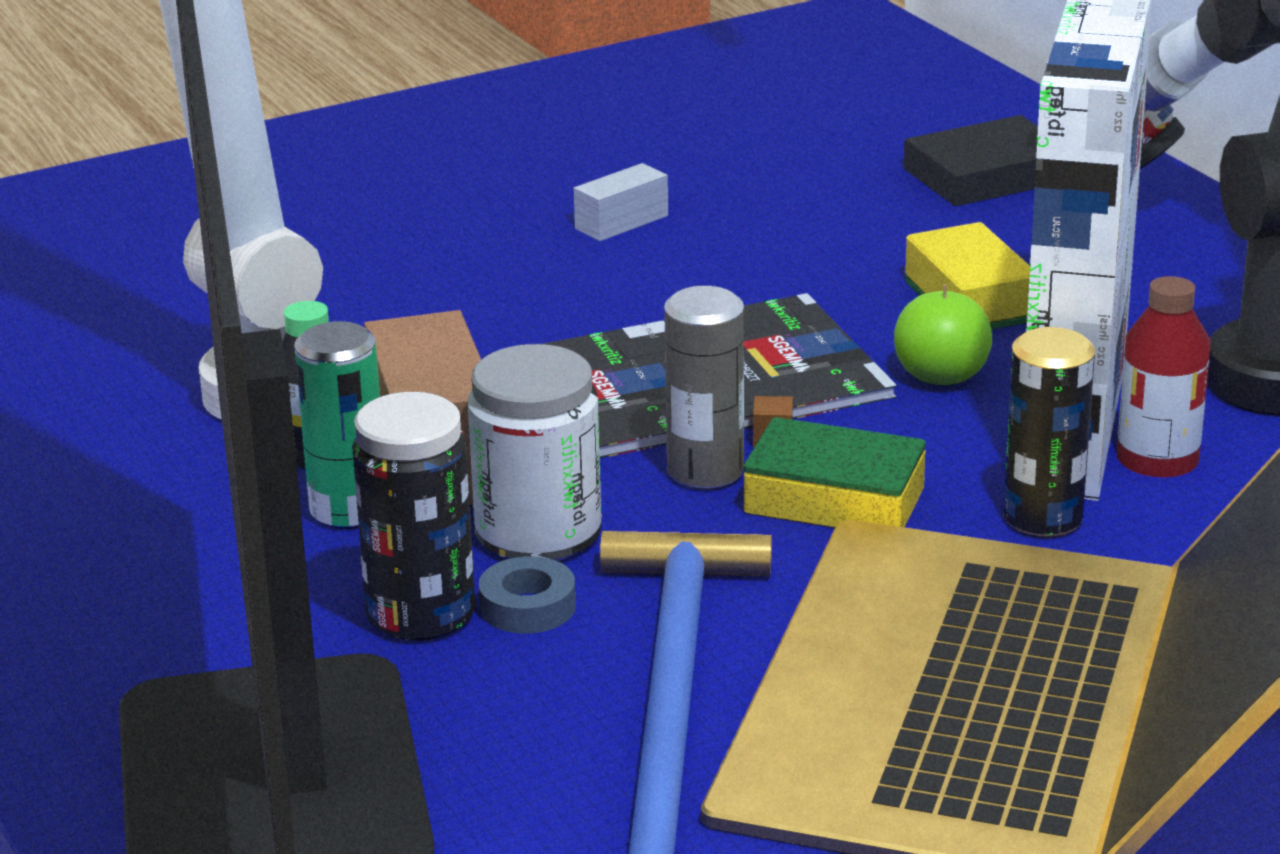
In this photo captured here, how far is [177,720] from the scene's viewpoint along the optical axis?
162.4 cm

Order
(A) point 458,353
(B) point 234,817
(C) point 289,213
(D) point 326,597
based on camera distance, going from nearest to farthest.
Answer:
(B) point 234,817 < (D) point 326,597 < (A) point 458,353 < (C) point 289,213

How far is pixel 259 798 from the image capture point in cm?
155.5

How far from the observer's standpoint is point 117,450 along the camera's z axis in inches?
75.95

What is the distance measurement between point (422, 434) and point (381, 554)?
8.7 centimetres

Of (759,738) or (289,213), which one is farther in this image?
(289,213)

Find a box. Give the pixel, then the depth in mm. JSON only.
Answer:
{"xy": [976, 160], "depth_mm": 2269}

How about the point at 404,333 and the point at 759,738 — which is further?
the point at 404,333

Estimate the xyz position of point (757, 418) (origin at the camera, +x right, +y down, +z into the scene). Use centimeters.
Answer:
(8.2, -0.6, 190.3)

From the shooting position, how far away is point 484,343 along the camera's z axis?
2061mm

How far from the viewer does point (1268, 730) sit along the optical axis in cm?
161.1

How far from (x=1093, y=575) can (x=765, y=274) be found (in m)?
0.51

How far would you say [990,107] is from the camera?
2441 millimetres

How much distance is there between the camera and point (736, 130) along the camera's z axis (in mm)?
2407

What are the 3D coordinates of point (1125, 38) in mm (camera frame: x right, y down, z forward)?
(317, -253, 1772)

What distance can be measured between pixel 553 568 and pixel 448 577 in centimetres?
8.5

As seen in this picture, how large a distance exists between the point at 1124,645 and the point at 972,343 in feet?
1.15

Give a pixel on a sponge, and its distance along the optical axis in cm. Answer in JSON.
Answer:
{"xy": [833, 474], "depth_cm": 180.5}

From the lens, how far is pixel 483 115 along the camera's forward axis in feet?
8.03
